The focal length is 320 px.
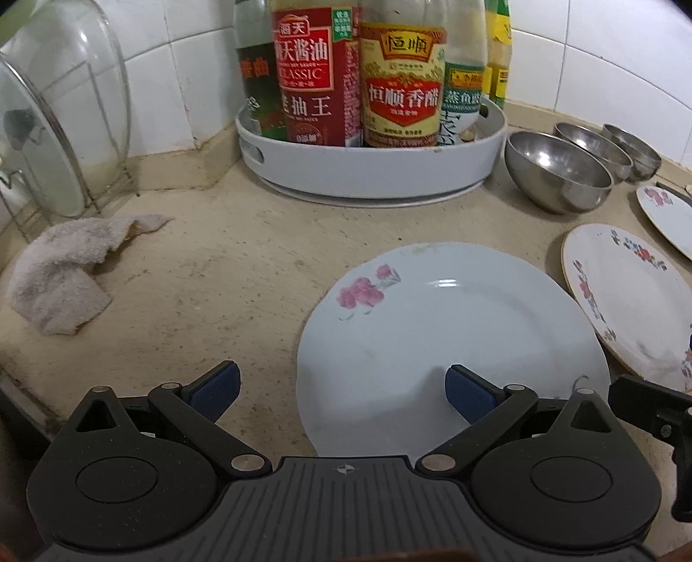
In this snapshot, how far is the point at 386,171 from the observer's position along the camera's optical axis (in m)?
0.233

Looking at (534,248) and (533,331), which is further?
(534,248)

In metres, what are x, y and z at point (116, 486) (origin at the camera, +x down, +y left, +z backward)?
(0.039, 0.046, -0.044)

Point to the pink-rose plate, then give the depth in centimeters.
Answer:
(449,341), 17.3 centimeters

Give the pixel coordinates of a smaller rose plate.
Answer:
(667,215)

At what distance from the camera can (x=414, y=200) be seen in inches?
10.44

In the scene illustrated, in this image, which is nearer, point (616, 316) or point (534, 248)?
point (616, 316)

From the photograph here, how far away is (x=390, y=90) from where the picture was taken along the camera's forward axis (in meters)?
0.195

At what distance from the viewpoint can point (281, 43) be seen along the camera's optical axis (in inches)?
6.77

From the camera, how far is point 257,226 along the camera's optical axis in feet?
0.861

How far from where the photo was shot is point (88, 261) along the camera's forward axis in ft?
0.676

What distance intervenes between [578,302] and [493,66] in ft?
1.088

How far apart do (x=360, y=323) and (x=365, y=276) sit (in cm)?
3.3

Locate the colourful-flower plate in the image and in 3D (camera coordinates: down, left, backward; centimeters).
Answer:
(622, 294), at (0.1, -21.8, -18.4)

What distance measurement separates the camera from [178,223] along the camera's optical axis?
0.277 metres

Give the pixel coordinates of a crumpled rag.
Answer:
(64, 268)

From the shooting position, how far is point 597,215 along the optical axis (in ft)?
0.864

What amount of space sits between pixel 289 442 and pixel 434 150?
218mm

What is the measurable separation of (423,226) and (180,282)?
196 mm

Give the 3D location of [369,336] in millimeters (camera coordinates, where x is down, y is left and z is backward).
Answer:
(23, -13, -174)

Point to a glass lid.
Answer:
(38,142)

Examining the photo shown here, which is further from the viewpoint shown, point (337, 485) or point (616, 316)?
point (616, 316)
